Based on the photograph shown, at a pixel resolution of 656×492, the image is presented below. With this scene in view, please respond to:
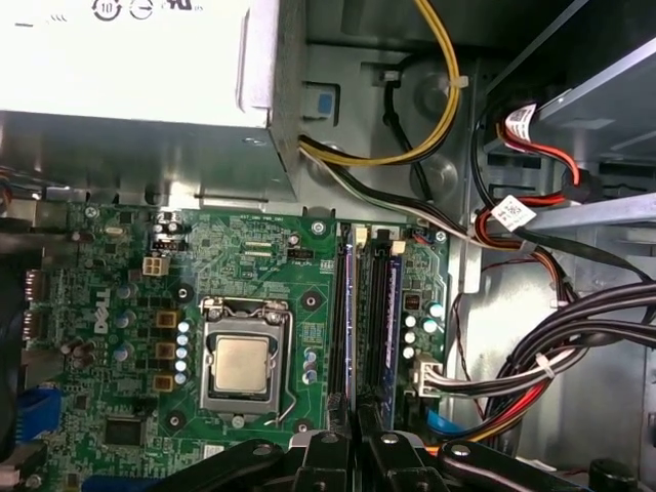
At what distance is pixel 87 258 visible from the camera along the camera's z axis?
23.5 centimetres

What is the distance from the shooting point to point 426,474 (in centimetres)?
8.4

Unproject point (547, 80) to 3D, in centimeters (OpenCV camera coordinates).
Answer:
(9.9, -7.6, 18.0)

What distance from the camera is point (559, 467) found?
26.2cm

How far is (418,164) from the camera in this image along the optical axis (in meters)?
0.25

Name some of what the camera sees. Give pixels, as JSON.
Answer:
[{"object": "blue stick", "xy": [349, 327]}]

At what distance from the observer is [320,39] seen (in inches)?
9.71

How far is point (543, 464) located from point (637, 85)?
231 millimetres

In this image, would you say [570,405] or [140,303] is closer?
[140,303]

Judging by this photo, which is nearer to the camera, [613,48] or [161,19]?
[161,19]

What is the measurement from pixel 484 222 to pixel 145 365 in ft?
0.68

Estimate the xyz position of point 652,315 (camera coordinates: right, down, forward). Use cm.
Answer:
(14.1, 2.8, 17.4)

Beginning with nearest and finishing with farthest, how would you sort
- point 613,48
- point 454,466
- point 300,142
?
point 454,466, point 613,48, point 300,142

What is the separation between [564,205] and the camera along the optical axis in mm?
177

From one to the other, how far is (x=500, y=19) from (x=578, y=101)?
0.08 metres

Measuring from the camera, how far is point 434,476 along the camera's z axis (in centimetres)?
8.3

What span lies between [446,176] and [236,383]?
17.7cm

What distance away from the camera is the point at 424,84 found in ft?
0.83
